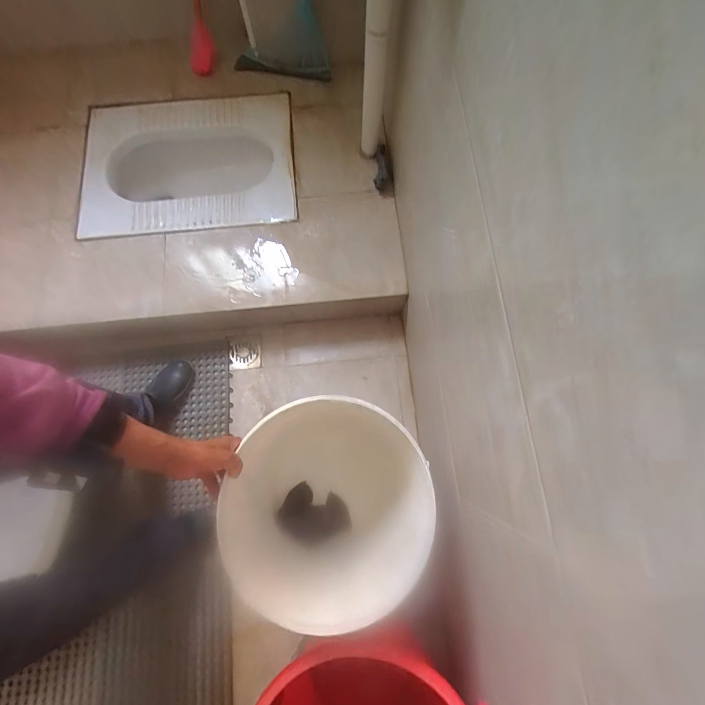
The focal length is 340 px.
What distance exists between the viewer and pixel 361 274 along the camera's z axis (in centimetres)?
82.6

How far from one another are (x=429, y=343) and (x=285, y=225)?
45.0cm

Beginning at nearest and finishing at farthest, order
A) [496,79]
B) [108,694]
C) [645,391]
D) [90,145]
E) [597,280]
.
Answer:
[645,391]
[597,280]
[496,79]
[108,694]
[90,145]

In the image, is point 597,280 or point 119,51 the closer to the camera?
point 597,280

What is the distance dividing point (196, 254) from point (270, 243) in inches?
7.40

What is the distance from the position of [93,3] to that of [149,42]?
0.184m

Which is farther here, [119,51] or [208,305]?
[119,51]

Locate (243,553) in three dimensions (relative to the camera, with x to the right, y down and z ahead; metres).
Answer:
(-0.187, 0.346, 0.593)

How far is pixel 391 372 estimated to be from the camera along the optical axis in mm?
904

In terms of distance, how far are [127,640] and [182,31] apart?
1.529 meters

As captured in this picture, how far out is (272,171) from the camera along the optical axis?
89.0 cm

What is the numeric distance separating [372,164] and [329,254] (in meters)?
0.250

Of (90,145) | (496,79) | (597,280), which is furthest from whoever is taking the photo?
(90,145)

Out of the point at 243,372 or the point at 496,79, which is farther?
the point at 243,372

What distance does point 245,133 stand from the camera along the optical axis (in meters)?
0.898

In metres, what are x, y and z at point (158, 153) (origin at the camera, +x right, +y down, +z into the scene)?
(-0.524, -0.538, 0.931)

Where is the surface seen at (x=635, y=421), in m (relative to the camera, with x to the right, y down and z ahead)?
(0.166, 0.040, 0.202)

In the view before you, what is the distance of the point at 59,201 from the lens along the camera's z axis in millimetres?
885

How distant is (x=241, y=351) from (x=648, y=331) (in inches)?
34.06

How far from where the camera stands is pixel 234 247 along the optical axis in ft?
2.799

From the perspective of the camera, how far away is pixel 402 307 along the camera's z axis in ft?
2.995

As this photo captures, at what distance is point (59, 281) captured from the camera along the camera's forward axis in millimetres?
844

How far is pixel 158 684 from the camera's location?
795 millimetres
